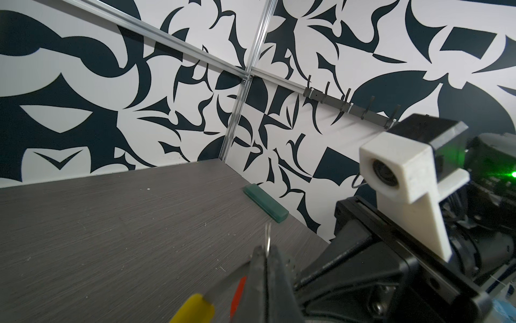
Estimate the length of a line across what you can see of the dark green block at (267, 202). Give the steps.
Actual size ≈ 20.1 cm
Endpoints: (247, 185), (285, 218)
Size in the image = √((285 − 247)² + (218 − 185)²) = 50 px
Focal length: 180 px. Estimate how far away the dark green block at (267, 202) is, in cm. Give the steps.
Distance from the camera = focal length × actual size / size in the image = 180 × 20.1 / 50 = 72.4 cm
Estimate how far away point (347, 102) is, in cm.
66.6
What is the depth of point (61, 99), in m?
0.433
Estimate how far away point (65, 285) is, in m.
0.299
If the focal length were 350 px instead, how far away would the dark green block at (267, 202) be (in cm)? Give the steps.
Distance from the camera = focal length × actual size / size in the image = 350 × 20.1 / 50 = 140.7 cm
